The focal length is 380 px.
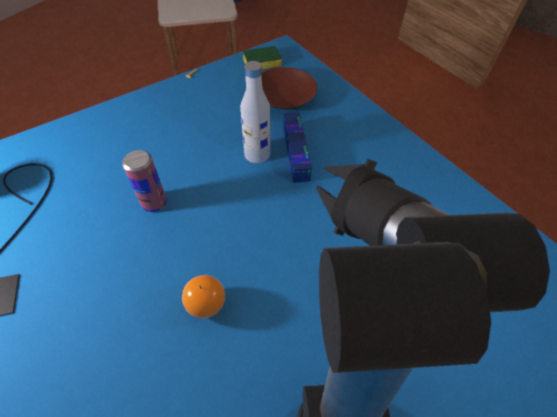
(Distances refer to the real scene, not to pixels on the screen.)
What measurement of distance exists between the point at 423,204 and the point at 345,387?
18.6cm

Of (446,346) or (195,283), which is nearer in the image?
(446,346)

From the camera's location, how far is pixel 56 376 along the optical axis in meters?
0.605

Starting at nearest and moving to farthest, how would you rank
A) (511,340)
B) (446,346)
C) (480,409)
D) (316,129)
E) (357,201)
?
(446,346) → (357,201) → (480,409) → (511,340) → (316,129)

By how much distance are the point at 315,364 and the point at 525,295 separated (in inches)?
15.37

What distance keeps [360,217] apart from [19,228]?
69.6 cm

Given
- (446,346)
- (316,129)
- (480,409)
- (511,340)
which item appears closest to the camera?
(446,346)

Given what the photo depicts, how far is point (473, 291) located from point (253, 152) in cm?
66.3

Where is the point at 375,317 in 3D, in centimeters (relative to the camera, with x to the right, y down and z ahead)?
(5.9, 6.6, 23.3)

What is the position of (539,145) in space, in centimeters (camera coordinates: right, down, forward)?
(151.2, -36.6, 223.2)

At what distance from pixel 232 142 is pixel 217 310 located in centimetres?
43.3

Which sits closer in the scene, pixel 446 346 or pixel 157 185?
pixel 446 346

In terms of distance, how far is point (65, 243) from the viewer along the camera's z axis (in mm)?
748

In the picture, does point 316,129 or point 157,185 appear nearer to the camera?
point 157,185

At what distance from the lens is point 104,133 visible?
36.68 inches

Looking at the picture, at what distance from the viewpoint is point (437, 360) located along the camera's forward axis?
0.811ft

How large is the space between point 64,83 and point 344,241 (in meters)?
2.496

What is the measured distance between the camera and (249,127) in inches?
31.34

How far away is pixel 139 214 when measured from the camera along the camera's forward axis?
0.792 m

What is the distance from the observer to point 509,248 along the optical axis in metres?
0.300

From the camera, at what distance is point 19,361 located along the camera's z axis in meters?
0.618

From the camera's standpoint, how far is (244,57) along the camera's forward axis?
42.88 inches

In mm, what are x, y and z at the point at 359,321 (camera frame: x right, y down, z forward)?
(49, 68, 233)
